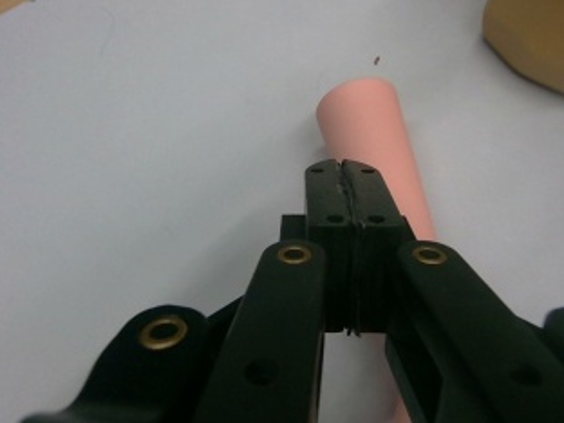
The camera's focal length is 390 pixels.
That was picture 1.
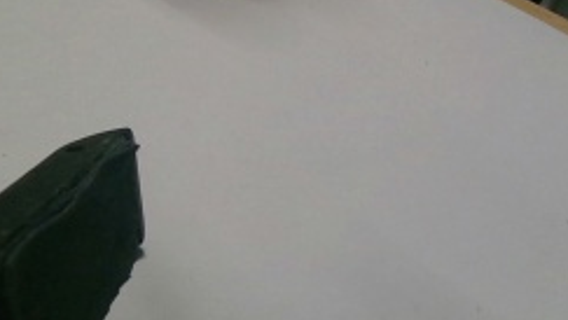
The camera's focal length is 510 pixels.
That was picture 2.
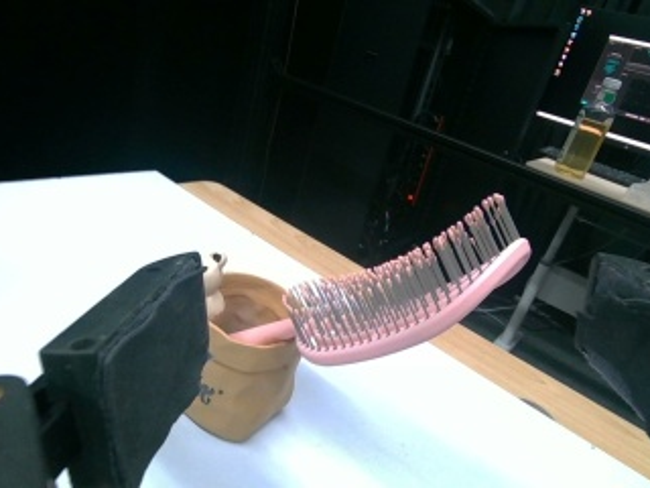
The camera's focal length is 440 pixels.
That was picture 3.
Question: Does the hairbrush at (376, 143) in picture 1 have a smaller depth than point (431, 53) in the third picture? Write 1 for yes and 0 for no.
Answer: 1

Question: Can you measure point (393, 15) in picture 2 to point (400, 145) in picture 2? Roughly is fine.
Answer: 5 inches.

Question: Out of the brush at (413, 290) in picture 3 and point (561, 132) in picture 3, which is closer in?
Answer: The brush at (413, 290) in picture 3.

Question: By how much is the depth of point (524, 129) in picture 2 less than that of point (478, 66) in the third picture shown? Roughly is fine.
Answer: 56 inches.

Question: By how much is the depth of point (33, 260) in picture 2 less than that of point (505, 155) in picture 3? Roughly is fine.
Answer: 56 inches.

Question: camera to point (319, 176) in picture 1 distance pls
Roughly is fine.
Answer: 4 inches.

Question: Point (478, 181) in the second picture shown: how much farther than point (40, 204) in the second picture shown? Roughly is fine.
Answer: 6 inches.

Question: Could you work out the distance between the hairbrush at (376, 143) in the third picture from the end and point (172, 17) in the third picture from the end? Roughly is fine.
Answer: 5 inches.

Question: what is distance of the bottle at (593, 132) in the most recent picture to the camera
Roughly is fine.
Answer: 41 inches.

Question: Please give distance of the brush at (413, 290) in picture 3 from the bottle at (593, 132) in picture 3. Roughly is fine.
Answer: 44 inches.

